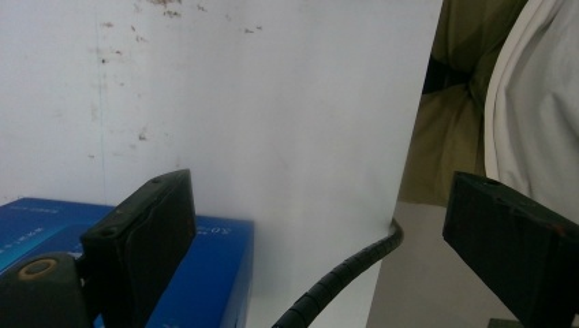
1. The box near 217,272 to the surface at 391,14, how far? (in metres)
0.257
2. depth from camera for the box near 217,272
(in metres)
0.224
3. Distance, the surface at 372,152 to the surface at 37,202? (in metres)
0.339
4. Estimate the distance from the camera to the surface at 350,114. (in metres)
0.278
